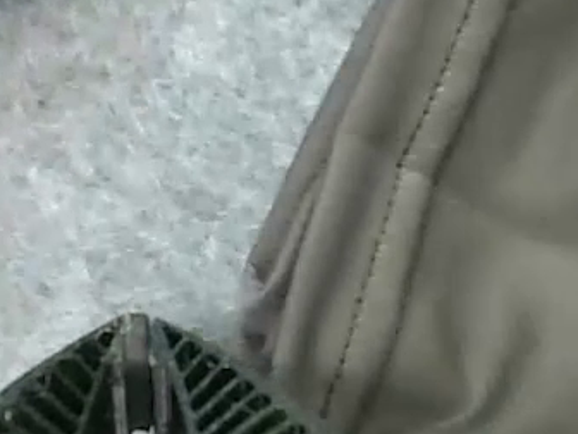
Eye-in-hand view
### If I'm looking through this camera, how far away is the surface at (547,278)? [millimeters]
127 mm.

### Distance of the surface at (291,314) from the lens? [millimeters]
120 mm.

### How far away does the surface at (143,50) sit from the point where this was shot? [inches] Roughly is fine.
5 in.

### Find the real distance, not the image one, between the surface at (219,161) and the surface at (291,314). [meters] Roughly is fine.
0.03 m.

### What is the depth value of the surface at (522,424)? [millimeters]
123 mm.

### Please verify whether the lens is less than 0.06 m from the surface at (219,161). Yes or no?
No.

